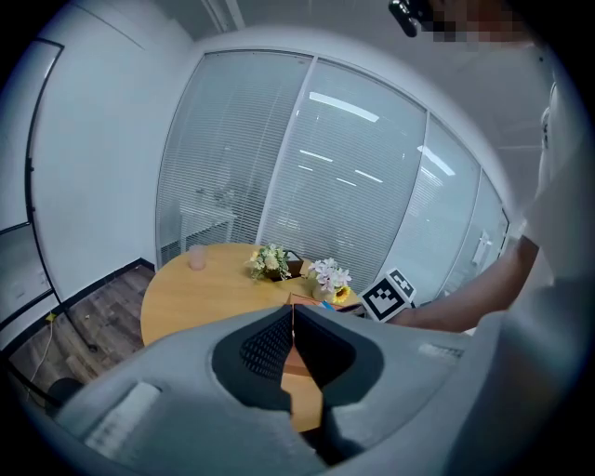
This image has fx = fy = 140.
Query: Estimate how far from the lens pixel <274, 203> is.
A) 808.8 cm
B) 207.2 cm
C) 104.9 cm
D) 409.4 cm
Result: C)
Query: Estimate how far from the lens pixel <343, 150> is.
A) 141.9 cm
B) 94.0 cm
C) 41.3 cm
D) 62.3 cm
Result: B)
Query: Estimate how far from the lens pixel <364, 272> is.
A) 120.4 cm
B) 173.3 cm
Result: A)
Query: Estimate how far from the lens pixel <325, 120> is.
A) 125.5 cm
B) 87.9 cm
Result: B)
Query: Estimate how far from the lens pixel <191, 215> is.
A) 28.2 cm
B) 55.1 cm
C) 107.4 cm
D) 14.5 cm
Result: C)
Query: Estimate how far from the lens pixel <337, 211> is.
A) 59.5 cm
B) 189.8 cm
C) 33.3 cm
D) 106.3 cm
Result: D)
